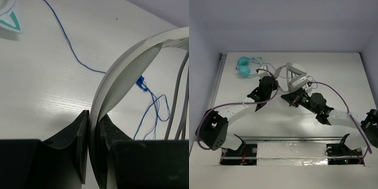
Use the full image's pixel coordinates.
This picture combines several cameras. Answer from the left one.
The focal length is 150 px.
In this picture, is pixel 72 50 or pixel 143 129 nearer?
pixel 72 50

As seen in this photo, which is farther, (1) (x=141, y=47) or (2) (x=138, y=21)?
(2) (x=138, y=21)

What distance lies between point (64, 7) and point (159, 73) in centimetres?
30.4

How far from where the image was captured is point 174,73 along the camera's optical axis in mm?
467

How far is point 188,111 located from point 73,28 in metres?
0.399

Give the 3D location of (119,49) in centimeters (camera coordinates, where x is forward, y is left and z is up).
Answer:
(39.7, -6.6, 11.5)

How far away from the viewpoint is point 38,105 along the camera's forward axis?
27.9cm

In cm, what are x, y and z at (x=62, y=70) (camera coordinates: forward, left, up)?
(31.6, 6.6, 5.0)

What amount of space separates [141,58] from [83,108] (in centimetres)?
21.4

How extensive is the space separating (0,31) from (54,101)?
16.0cm

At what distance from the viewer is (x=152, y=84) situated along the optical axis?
41.4cm

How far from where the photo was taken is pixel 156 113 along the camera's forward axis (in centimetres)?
39.2

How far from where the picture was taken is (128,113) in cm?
35.6

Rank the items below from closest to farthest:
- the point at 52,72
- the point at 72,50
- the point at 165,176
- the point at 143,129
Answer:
the point at 165,176 < the point at 52,72 < the point at 72,50 < the point at 143,129

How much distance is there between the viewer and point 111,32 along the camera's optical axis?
1.316 ft

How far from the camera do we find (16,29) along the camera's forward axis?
0.275m

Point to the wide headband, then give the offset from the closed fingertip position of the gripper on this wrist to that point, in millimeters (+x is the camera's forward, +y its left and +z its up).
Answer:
[130, 59], offset (-35, -27, 45)

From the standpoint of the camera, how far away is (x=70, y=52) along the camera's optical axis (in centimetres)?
33.6
